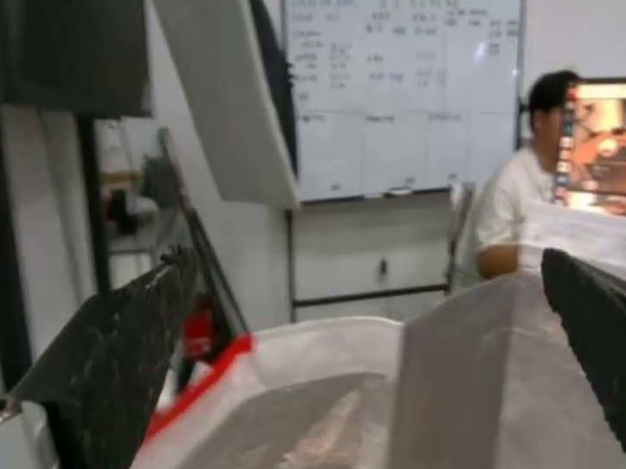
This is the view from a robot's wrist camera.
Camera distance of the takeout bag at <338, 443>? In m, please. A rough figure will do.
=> 0.29 meters
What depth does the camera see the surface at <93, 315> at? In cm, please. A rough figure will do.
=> 9 centimeters
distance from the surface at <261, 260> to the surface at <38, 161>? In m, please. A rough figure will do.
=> 1.97 meters
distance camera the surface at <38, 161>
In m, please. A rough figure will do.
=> 1.12 meters
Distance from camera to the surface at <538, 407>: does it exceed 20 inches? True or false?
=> false
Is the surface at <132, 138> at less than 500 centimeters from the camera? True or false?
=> true
